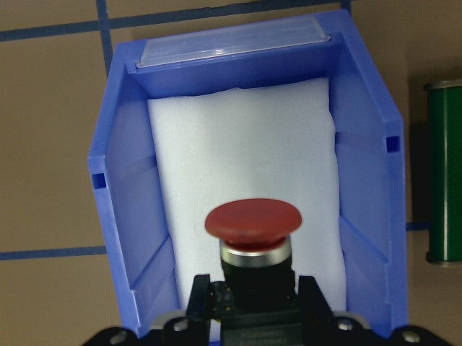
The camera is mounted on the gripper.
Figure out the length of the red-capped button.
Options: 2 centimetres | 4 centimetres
4 centimetres
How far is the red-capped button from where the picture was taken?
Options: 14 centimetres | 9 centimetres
14 centimetres
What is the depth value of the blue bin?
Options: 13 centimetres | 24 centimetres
24 centimetres
